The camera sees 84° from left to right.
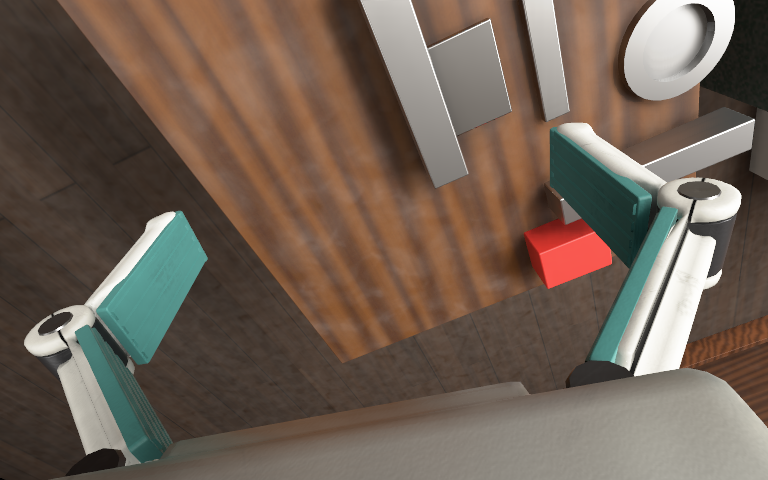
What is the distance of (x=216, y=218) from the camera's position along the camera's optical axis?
1288 millimetres

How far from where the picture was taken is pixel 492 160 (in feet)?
1.489

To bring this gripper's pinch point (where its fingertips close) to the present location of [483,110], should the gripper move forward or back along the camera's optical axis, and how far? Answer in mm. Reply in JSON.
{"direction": "forward", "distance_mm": 241}

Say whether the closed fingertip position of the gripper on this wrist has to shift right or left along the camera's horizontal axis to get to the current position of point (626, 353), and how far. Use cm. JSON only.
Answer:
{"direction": "right", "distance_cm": 4.9}

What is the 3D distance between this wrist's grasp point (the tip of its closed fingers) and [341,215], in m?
0.298

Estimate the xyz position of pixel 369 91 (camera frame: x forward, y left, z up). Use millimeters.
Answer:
(395, 13, 137)

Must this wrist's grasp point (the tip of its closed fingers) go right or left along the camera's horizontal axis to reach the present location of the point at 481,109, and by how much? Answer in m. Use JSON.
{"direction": "right", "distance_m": 0.101}

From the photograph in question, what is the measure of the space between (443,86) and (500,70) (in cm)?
5.4

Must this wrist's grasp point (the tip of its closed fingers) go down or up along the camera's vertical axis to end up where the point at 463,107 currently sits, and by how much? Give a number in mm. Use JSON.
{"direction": "up", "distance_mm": 109}

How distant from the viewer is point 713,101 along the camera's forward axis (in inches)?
50.87

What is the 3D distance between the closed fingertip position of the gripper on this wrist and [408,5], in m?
0.220

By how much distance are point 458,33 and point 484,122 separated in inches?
3.43

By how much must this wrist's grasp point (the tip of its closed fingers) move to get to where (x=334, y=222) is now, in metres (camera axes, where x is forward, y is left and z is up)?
(0.299, 0.048, 0.002)

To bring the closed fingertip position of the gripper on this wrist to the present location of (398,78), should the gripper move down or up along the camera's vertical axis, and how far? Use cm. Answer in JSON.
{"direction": "up", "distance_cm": 11.5}

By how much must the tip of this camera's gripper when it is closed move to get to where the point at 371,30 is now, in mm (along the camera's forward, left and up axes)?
(158, 3, 144)

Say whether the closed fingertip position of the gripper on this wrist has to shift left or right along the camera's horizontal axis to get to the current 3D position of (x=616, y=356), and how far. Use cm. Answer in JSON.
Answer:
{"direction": "right", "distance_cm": 4.8}

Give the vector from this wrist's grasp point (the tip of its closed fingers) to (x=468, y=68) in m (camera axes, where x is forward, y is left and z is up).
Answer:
(0.216, -0.083, 0.138)

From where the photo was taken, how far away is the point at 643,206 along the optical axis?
0.112 meters

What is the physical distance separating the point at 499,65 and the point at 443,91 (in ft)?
0.180

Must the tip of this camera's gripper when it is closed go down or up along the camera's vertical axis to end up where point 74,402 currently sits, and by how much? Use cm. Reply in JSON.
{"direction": "down", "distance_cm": 5.6}
